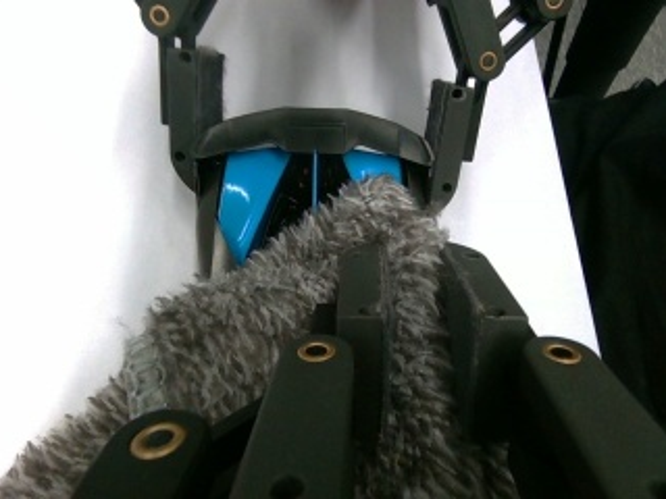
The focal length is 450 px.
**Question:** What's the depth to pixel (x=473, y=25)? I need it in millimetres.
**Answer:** 119 millimetres.

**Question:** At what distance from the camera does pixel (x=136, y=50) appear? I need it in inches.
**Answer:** 7.1 inches.

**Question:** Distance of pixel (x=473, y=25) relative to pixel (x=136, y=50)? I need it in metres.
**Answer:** 0.131 metres.

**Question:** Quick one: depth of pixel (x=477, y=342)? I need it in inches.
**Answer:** 2.8 inches.

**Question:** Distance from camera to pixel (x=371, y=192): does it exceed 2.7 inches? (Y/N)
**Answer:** Y.

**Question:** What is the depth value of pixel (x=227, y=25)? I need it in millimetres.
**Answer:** 185 millimetres.

